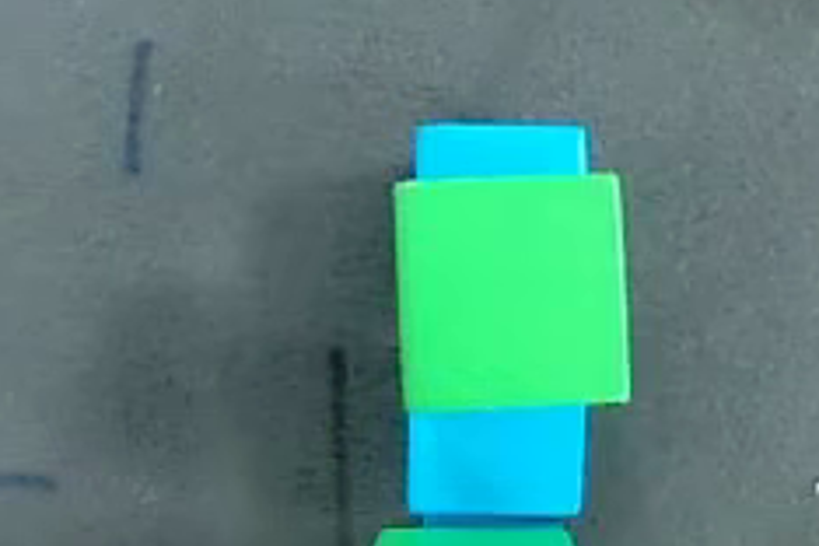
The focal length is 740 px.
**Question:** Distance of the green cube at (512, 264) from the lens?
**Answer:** Around 9.4 centimetres.

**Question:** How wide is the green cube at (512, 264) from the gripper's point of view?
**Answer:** Around 2.9 centimetres.

